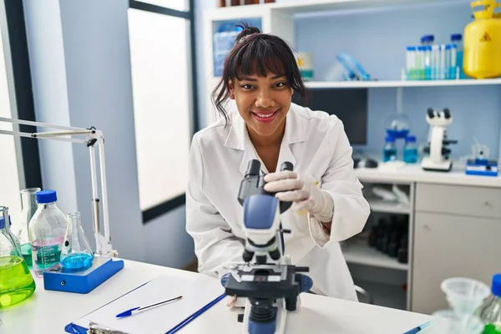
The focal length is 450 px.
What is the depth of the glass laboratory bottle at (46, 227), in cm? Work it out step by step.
Opposite edges: (55, 190), (37, 275)
Real size parallel to the image plane ≈ 25.4 cm
Size in the image = √((55 − 37)² + (275 − 190)²) = 87 px
Depth = focal length × real size / size in the image = 450 × 25.4 / 87 = 131.4 cm
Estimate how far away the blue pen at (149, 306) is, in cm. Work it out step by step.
Opposite edges: (115, 317), (181, 295)
Real size parallel to the image plane ≈ 16.8 cm
Size in the image = √((181 − 115)² + (317 − 295)²) = 70 px
Depth = focal length × real size / size in the image = 450 × 16.8 / 70 = 108.0 cm
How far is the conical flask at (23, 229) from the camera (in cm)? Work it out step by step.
Opposite edges: (36, 187), (28, 266)
Real size parallel to the image plane ≈ 24.8 cm
Size in the image = √((36 − 28)² + (266 − 187)²) = 79 px
Depth = focal length × real size / size in the image = 450 × 24.8 / 79 = 141.3 cm
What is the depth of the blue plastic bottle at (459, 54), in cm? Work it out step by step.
Opposite edges: (456, 33), (460, 78)
Real size parallel to the image plane ≈ 25.9 cm
Size in the image = √((460 − 456)² + (78 − 33)²) = 45 px
Depth = focal length × real size / size in the image = 450 × 25.9 / 45 = 259.0 cm
